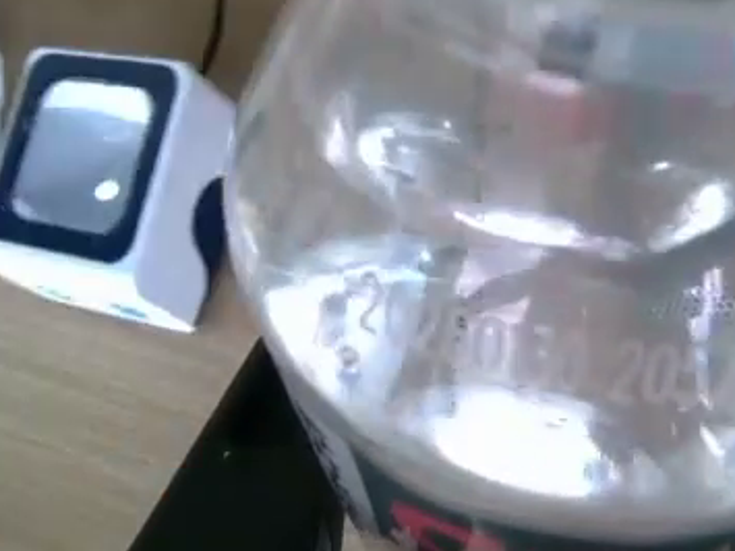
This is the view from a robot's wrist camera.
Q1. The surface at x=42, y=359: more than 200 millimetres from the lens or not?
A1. Yes.

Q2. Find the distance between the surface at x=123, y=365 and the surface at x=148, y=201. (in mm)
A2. 107 millimetres.

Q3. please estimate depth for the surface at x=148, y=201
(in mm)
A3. 280 millimetres.

